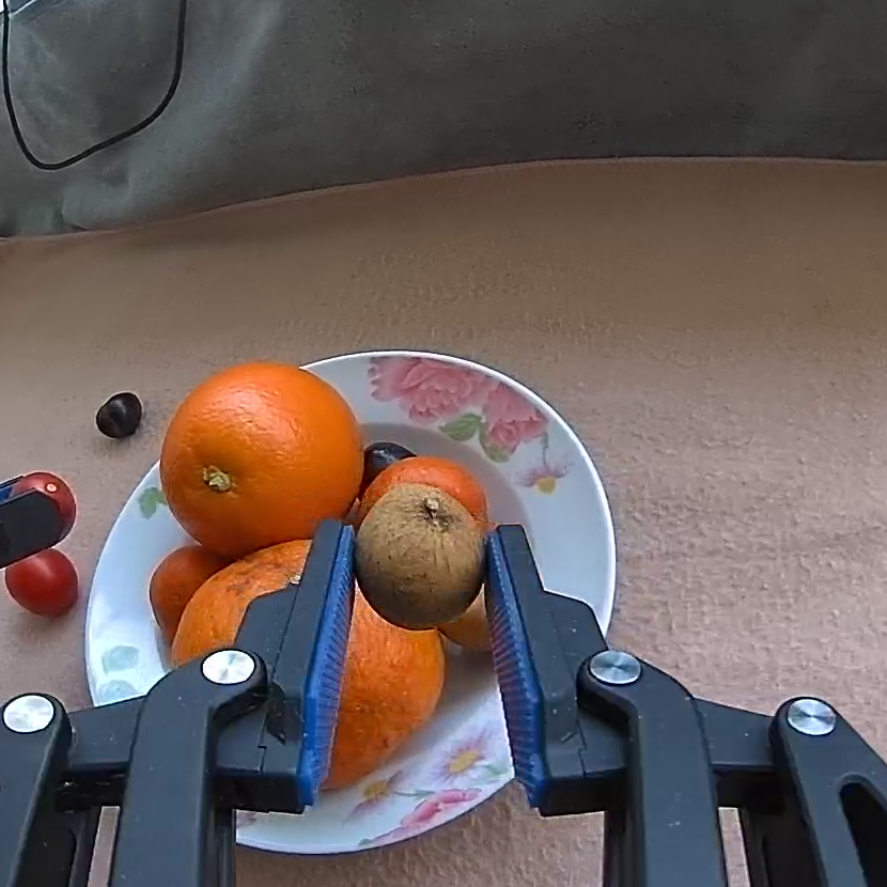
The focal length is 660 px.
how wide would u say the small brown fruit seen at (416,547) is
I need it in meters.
0.023 meters

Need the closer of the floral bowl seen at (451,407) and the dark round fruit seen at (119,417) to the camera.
The floral bowl

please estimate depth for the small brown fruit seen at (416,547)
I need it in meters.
0.110 meters

